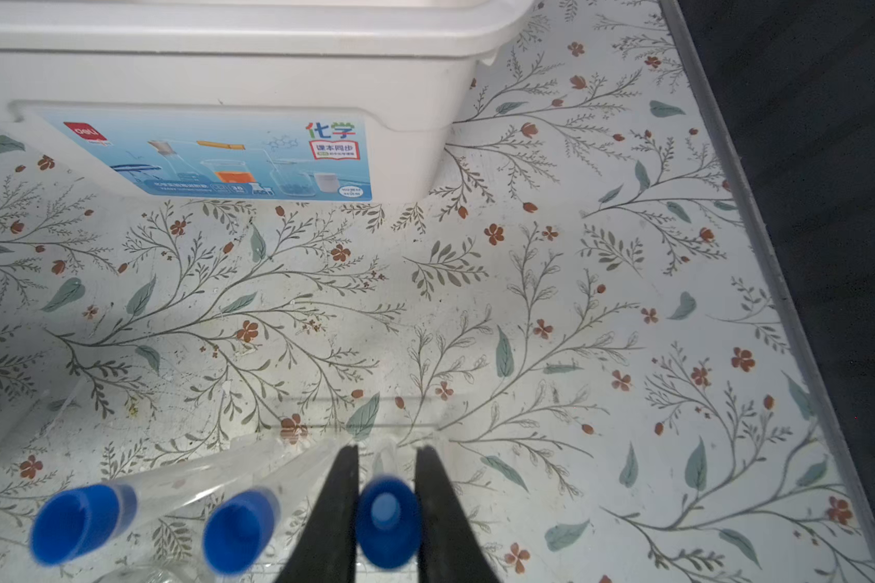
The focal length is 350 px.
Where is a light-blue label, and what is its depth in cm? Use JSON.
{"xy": [295, 156], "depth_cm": 22.1}
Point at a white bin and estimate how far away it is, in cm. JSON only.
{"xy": [298, 72], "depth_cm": 15.4}
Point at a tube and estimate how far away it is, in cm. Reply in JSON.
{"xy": [243, 523], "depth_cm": 8.8}
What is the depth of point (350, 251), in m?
0.284
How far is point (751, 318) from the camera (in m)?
0.265
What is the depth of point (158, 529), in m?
0.227
